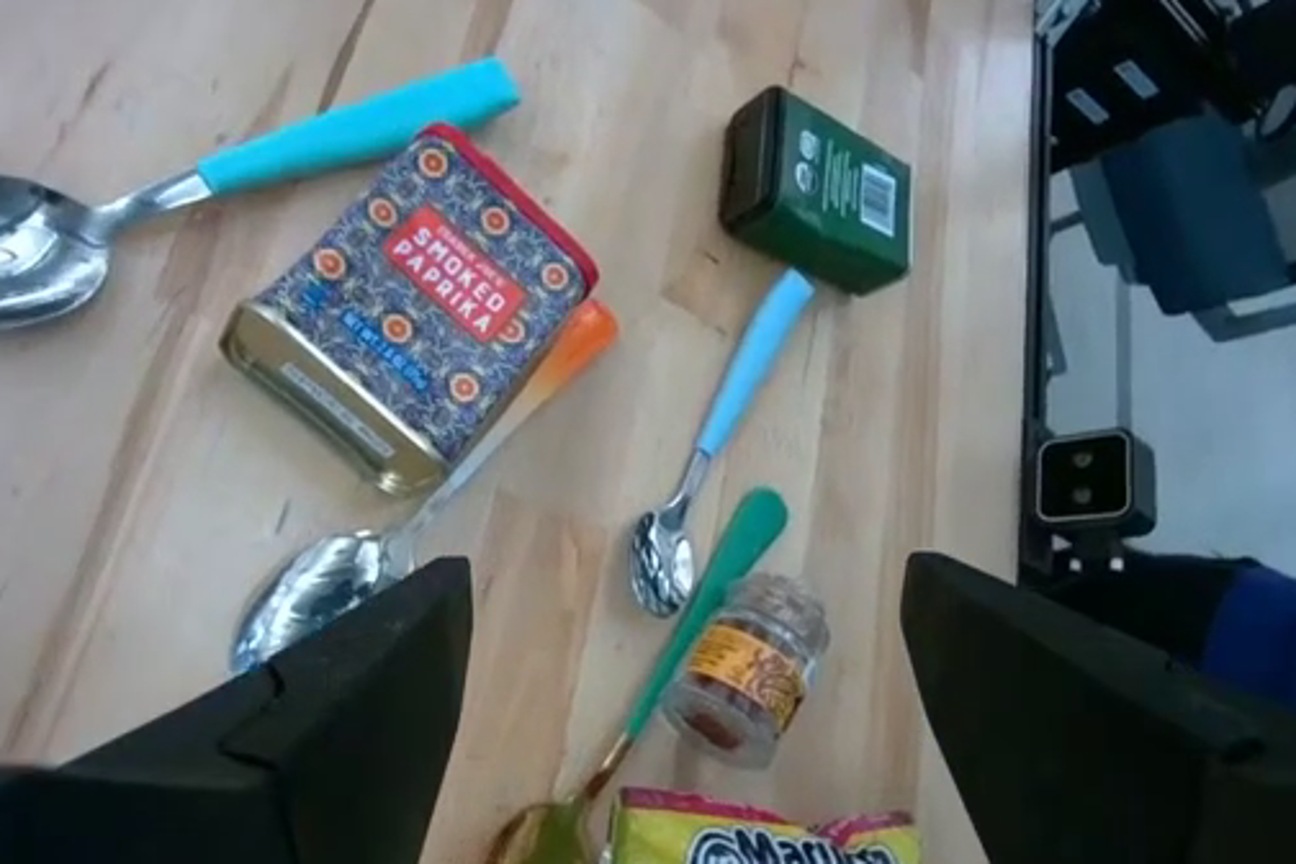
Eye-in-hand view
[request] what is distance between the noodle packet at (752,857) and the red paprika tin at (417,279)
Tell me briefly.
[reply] Somewhere around 7.5 in.
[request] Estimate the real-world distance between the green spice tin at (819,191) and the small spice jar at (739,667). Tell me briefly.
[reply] Estimated: 7.6 in.
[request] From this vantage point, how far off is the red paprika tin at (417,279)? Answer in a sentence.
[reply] The camera is 8.6 in from the red paprika tin at (417,279).
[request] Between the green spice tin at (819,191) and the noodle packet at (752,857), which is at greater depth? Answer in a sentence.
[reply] The green spice tin is further.
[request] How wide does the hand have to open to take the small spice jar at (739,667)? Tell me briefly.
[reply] About 1.5 in across.
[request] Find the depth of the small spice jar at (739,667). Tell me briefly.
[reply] Depth: 10.2 in.
